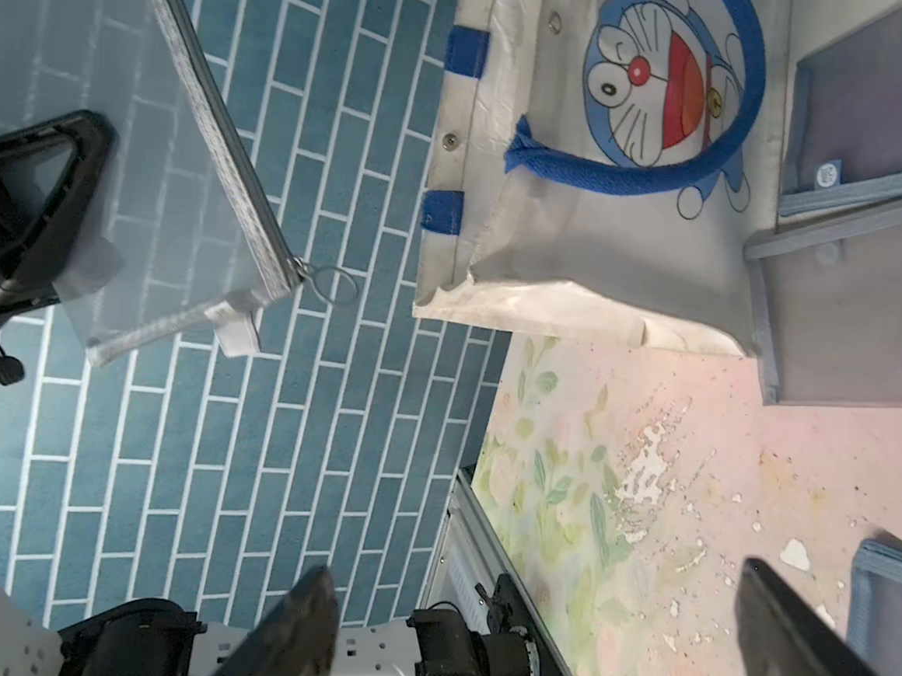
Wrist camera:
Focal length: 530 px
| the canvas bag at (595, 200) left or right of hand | right |
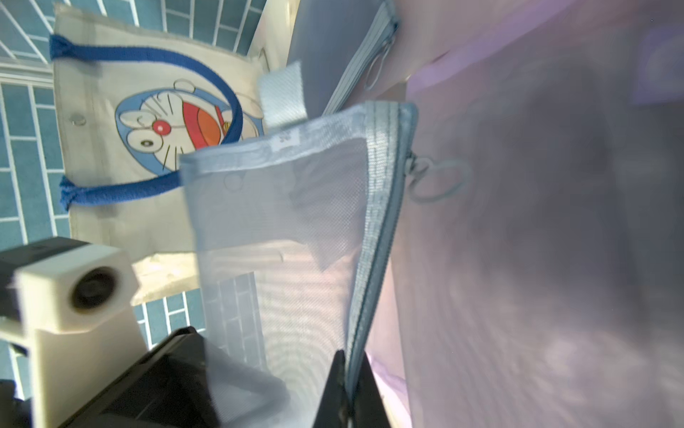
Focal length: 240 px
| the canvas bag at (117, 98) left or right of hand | left |
